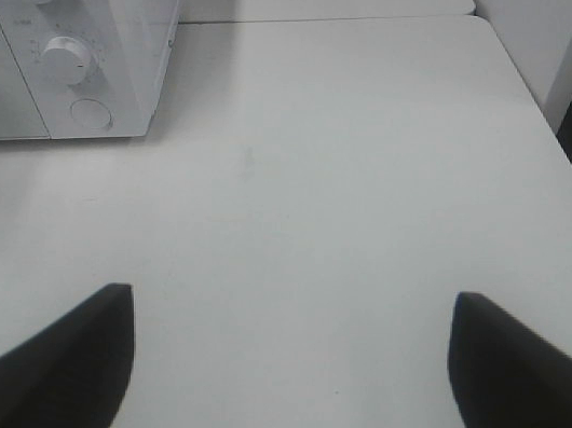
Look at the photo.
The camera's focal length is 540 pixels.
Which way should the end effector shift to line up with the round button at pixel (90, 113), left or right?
left
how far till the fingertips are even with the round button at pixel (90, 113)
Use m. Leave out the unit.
0.393
